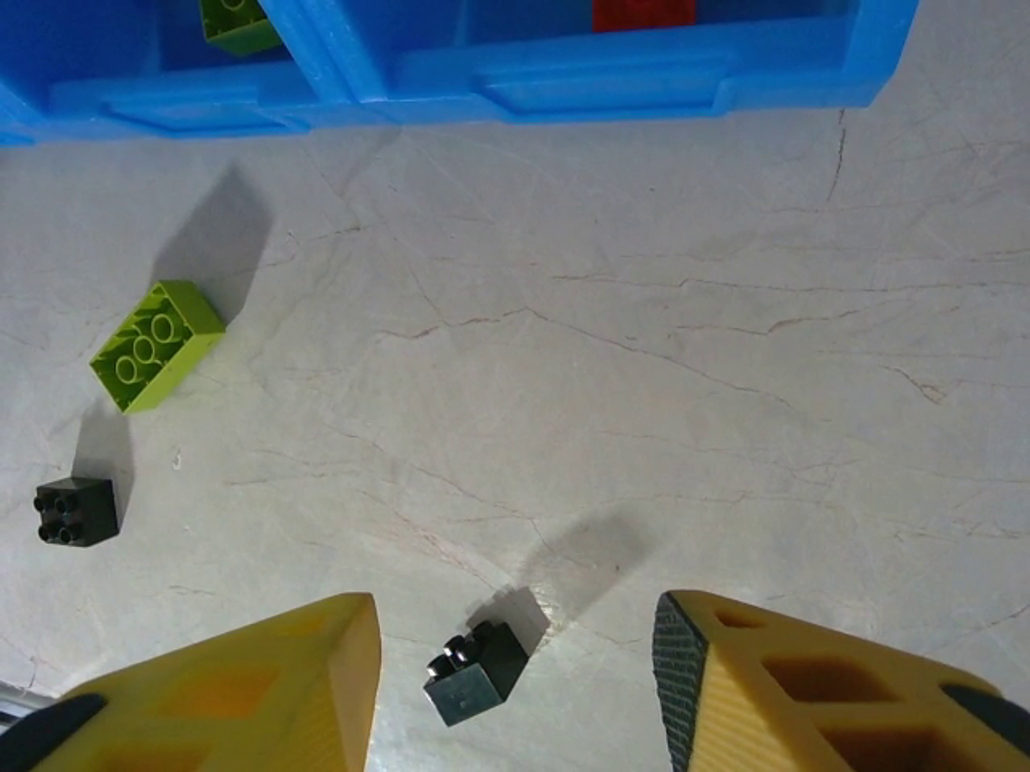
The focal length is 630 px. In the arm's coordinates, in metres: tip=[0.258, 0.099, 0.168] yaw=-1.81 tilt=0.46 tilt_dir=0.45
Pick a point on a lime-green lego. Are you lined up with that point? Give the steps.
Lime-green lego: at (166, 336)
Going straight down, the gripper lands at: (641, 435)
Offset right in the picture ≈ -0.217 m
Offset up in the picture ≈ 0.040 m
Picture right, in the arm's axes = (cos(yaw), sin(yaw)) = (cos(-1.81), sin(-1.81)) = (-0.237, -0.972)
Picture up, in the arm's axes = (-sin(yaw), cos(yaw)) = (0.972, -0.237)
Move = offset right * picture right + offset up * picture up = -0.217 * (-0.237, -0.972) + 0.040 * (0.972, -0.237) = (0.090, 0.201) m
Goal = tip + move = (0.258, 0.099) + (0.090, 0.201) = (0.348, 0.300) m
Distance to move = sqrt(0.090^2 + 0.201^2) = 0.220 m
Lined up (within 0.02 m)? 0.220 >= 0.02, so no
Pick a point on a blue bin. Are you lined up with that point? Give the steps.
Blue bin: at (527, 73)
Going straight down, the gripper lands at: (641, 435)
Offset right in the picture ≈ -0.026 m
Offset up in the picture ≈ 0.116 m
Picture right, in the arm's axes = (cos(yaw), sin(yaw)) = (cos(-1.81), sin(-1.81)) = (-0.237, -0.972)
Picture up, in the arm's axes = (-sin(yaw), cos(yaw)) = (0.972, -0.237)
Move = offset right * picture right + offset up * picture up = -0.026 * (-0.237, -0.972) + 0.116 * (0.972, -0.237) = (0.119, -0.002) m
Goal = tip + move = (0.258, 0.099) + (0.119, -0.002) = (0.377, 0.097) m
Distance to move = sqrt(0.119^2 + (-0.002)^2) = 0.119 m
Lined up (within 0.02 m)? 0.119 >= 0.02, so no
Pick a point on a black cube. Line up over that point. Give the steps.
Black cube: at (76, 507)
Going straight down, the gripper lands at: (641, 435)
Offset right in the picture ≈ -0.291 m
Offset up in the picture ≈ -0.049 m
Picture right, in the arm's axes = (cos(yaw), sin(yaw)) = (cos(-1.81), sin(-1.81)) = (-0.237, -0.972)
Picture up, in the arm's axes = (-sin(yaw), cos(yaw)) = (0.972, -0.237)
Move = offset right * picture right + offset up * picture up = -0.291 * (-0.237, -0.972) + (-0.049) * (0.972, -0.237) = (0.021, 0.294) m
Goal = tip + move = (0.258, 0.099) + (0.021, 0.294) = (0.279, 0.393) m
Distance to move = sqrt(0.021^2 + 0.294^2) = 0.295 m
Lined up before the move (within 0.02 m)? 0.295 >= 0.02, so no
